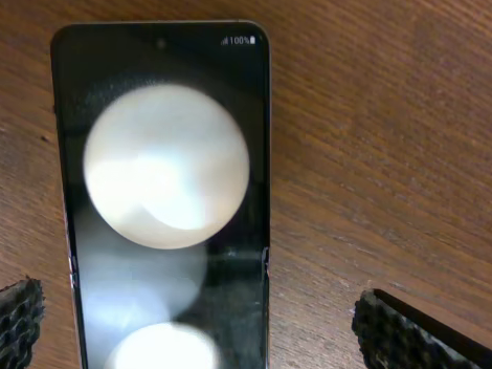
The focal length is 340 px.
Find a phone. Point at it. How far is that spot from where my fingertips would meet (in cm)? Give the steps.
Where the fingertips would meet: pixel (202, 304), depth ≈ 9.5 cm
Phone: pixel (161, 83), depth ≈ 11.1 cm
Forward = object depth − fingertip depth = 11.1 − 9.5 = 1.6 cm
Right of the fingertips ≈ -1.3 cm
Down from the fingertips ≈ -6.7 cm
Total distance = √(forward² + right² + down²) = √(1.6² + (-1.3)² + (-6.7)²) = 7.0 cm
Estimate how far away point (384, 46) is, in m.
0.13
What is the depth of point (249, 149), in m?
0.12
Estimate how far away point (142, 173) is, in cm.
11.4
